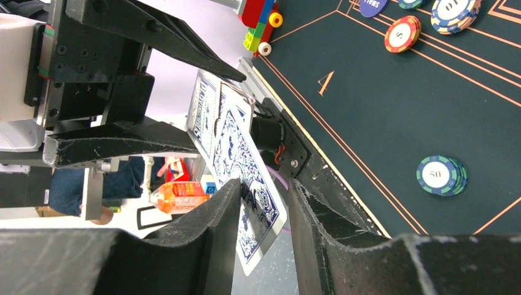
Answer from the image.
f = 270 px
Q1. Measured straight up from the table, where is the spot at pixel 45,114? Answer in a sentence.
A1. The spot at pixel 45,114 is 34.3 cm above the table.

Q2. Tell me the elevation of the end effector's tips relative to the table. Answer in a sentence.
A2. To bring its tips level with the table, the hand must descend 23.4 cm.

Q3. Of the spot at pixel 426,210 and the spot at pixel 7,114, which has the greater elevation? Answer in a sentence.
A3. Of the spot at pixel 426,210 and the spot at pixel 7,114, the spot at pixel 7,114 is higher.

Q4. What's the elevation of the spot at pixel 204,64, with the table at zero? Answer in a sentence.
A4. The spot at pixel 204,64 is 25.0 cm above the table.

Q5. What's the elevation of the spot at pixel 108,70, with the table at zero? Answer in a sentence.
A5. Relative to the table, the height of the spot at pixel 108,70 is 31.1 cm.

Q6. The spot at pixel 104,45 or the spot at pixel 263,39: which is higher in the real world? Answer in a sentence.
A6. Of the spot at pixel 104,45 and the spot at pixel 263,39, the spot at pixel 104,45 is higher.

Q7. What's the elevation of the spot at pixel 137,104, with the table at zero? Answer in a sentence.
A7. Relative to the table, the height of the spot at pixel 137,104 is 28.9 cm.

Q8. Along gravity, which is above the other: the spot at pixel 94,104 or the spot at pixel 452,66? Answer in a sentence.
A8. Of the spot at pixel 94,104 and the spot at pixel 452,66, the spot at pixel 94,104 is higher.

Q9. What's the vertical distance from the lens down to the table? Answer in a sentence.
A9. The camera is 31.2 cm above the table.

